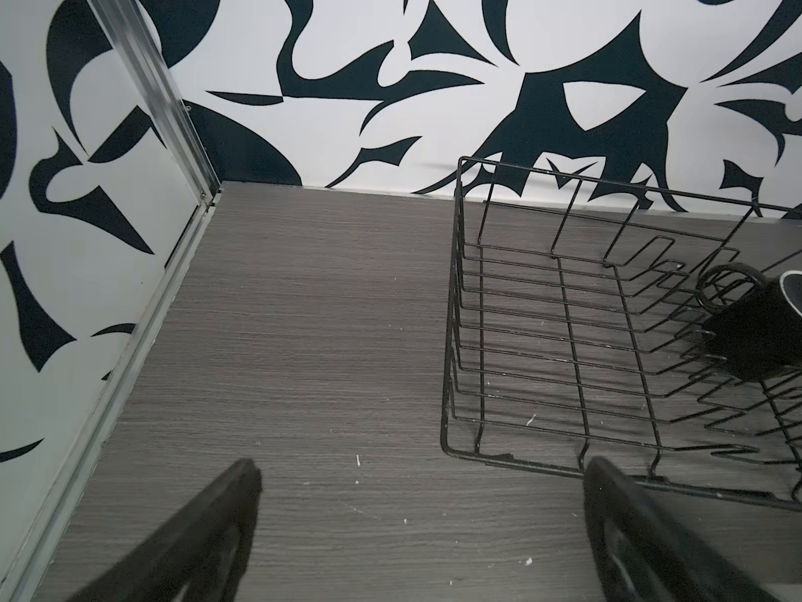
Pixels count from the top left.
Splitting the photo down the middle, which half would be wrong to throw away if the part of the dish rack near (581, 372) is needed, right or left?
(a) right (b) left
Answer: a
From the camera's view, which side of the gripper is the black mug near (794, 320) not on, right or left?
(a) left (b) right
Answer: a
